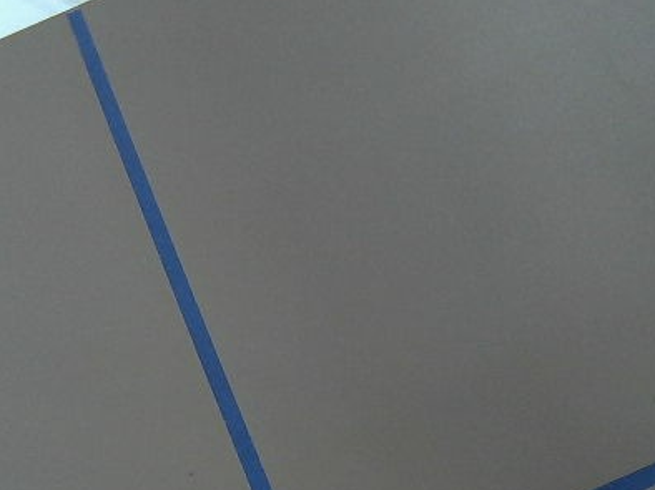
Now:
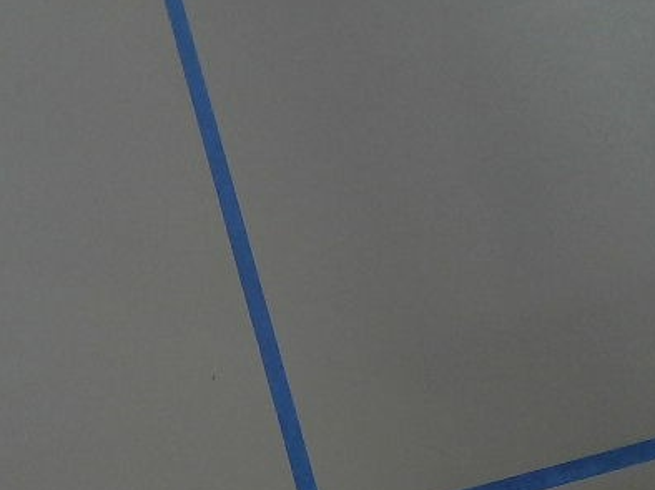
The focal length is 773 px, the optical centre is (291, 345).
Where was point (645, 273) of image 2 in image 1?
[592, 317]
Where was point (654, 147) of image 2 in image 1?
[583, 196]
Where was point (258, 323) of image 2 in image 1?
[228, 414]
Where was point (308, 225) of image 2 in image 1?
[264, 312]
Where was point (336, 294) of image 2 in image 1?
[300, 376]
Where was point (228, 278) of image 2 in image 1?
[194, 374]
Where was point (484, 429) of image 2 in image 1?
out of view
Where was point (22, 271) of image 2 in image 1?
out of view
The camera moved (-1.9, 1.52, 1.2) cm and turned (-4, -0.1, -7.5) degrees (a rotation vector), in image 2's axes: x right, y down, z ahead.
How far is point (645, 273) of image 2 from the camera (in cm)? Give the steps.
Match in image 1: (592, 317)
Lens distortion: small
Without the rotation = (592, 317) rotated by (4, 0.1, 7.5) degrees = (599, 303)
Disparity in x = 599 - 645 = -46 px
Pixels from centre = 599 - 291 = 308 px
Depth = (focal length · move right - pixels from centre · move ahead) / disparity = (773 · (-1.9) - 308 · 1.2) / (-46) = (-1468.7 - 369.6) / (-46) = -1838.3 / (-46) = 40.0 cm
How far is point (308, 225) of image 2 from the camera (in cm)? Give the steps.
Match in image 1: (264, 312)
Lens distortion: small
Without the rotation = (264, 312) rotated by (4, 0.1, 7.5) degrees = (273, 255)
Disparity in x = 273 - 308 = -35 px
Pixels from centre = 273 - 291 = -18 px
Depth = (focal length · move right - pixels from centre · move ahead) / disparity = (773 · (-1.9) - (-18) · 1.2) / (-35) = (-1468.7 - (-21.6)) / (-35) = -1447.1 / (-35) = 41.3 cm
